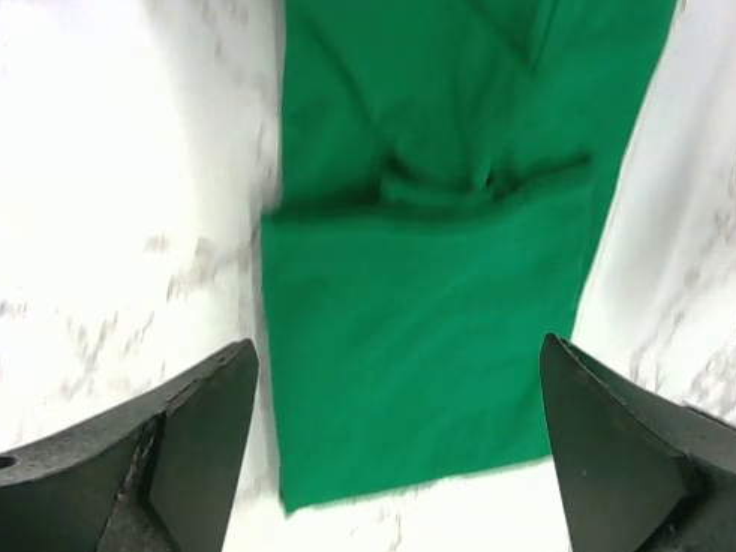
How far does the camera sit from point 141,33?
214mm

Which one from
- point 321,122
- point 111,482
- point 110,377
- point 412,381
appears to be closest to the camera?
point 111,482

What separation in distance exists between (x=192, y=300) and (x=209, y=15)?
120 millimetres

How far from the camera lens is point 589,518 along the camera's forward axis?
108 mm

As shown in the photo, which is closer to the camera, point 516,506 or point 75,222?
point 75,222

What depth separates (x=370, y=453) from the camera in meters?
0.324

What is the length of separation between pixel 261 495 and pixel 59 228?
18.8cm

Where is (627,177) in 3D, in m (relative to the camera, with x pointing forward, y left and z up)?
(0.311, -0.141, 0.054)

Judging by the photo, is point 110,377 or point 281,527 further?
point 281,527

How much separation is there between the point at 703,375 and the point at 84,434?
447mm

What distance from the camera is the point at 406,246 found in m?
0.266

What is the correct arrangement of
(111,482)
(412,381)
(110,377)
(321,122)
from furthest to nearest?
(412,381)
(110,377)
(321,122)
(111,482)

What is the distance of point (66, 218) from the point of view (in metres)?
0.237

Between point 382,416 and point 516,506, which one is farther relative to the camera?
point 516,506

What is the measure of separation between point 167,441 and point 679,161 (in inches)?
12.49

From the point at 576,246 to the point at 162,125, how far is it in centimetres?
20.3

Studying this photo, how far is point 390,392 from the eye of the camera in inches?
12.03

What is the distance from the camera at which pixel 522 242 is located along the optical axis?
0.280m

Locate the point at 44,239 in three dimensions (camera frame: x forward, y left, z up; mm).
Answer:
(238, 127, 14)

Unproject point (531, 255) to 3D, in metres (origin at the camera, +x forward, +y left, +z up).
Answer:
(0.287, -0.081, 0.010)

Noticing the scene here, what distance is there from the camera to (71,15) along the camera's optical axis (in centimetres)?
20.6

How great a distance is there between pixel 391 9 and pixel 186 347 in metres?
0.174

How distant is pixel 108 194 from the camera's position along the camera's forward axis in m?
0.237
